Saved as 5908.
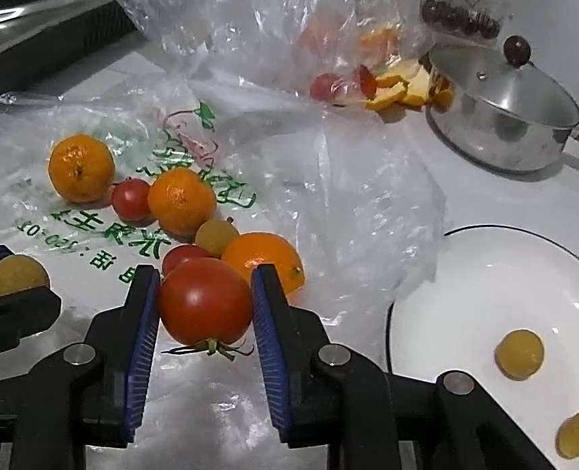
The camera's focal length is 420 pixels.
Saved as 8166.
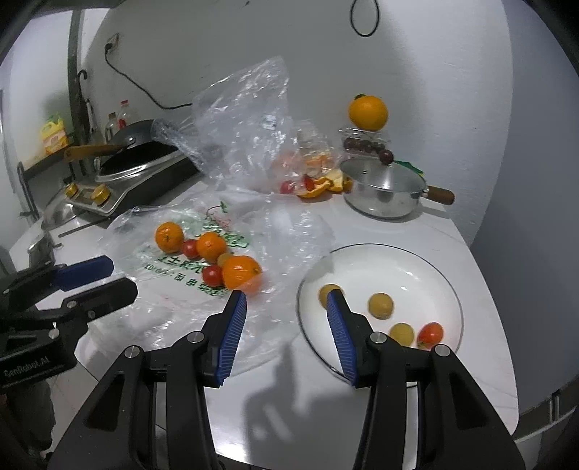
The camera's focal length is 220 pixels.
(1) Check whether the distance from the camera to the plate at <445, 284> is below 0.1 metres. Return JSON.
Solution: {"answer": false}
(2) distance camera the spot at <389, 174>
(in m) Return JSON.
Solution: {"answer_m": 0.376}
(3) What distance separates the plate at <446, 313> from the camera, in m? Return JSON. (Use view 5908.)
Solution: {"answer_m": 0.224}
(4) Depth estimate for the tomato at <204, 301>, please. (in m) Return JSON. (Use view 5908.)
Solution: {"answer_m": 0.110}
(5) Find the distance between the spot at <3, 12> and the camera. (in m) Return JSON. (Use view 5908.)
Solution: {"answer_m": 0.293}
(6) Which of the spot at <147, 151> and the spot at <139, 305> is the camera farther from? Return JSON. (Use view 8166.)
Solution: {"answer": "spot at <147, 151>"}
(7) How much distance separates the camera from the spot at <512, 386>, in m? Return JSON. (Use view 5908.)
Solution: {"answer_m": 0.195}
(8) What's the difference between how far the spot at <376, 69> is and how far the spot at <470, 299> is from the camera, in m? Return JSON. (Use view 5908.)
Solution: {"answer_m": 0.177}
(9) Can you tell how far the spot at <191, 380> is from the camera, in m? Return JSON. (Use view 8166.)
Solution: {"answer_m": 0.054}
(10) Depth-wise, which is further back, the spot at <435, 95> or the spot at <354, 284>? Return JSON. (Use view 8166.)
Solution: {"answer": "spot at <435, 95>"}
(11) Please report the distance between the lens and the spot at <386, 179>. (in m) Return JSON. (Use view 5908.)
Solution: {"answer_m": 0.234}
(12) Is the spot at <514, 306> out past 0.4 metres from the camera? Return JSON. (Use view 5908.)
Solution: {"answer": false}
